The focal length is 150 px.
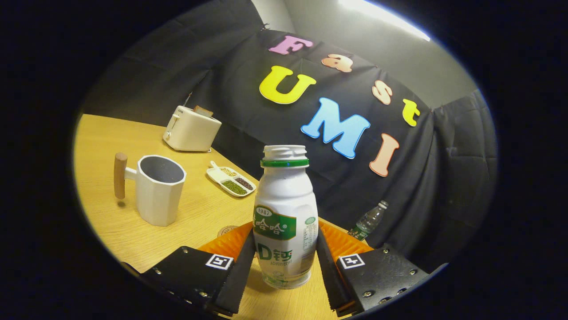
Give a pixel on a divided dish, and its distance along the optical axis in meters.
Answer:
[231,178], 0.401 meters

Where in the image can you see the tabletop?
(133, 240)

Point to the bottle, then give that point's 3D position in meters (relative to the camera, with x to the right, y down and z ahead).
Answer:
[285, 218], at (-0.001, 0.041, 0.093)

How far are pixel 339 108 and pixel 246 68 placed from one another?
654 millimetres

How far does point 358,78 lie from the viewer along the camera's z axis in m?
0.69

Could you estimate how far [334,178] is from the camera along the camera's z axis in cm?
74.5

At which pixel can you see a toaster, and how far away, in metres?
[191, 129], 0.404 metres

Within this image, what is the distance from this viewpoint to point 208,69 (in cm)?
68.7

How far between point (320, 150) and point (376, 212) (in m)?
0.48

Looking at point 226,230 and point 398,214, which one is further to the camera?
point 398,214

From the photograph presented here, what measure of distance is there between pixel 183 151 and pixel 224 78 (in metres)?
0.67

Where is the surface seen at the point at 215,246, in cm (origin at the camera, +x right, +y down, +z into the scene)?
(-5.4, 7.1, 8.4)

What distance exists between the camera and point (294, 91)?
28.31 inches

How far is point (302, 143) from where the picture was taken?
0.74 meters

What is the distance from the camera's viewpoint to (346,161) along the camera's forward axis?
0.73m

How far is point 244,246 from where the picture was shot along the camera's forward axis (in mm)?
92

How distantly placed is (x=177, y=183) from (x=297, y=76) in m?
0.87

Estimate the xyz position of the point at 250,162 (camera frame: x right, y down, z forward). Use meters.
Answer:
(-0.192, -0.020, 0.765)

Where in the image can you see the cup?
(157, 189)

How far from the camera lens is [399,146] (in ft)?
2.30

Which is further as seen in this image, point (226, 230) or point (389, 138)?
point (389, 138)

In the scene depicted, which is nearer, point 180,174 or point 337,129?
point 180,174
